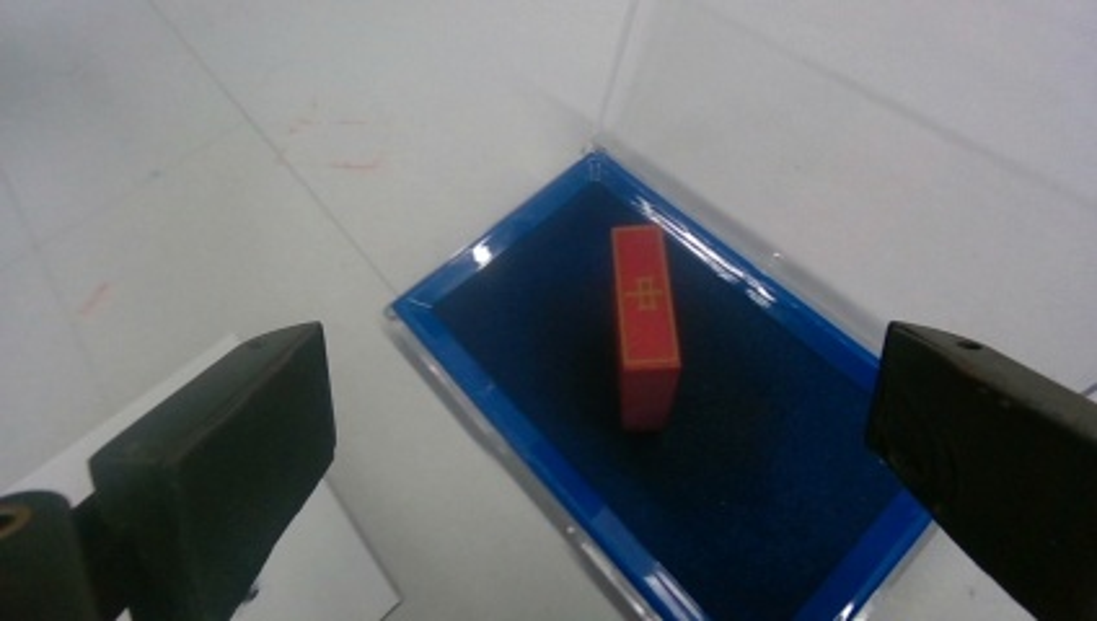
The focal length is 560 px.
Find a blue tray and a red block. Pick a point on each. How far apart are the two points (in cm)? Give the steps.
Blue tray: at (518, 244), depth ≈ 16.8 cm
Red block: at (642, 322), depth ≈ 10.5 cm
Difference in the image plane ≈ 3.4 cm
Depth difference = 16.8 - 10.5 = 6.3 cm
Total distance = √(difference in the image plane² + depth difference²) = √(3.4² + 6.3²) = 7.2 cm
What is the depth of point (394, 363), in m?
0.171
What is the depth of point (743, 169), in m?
0.192
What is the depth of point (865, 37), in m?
0.215
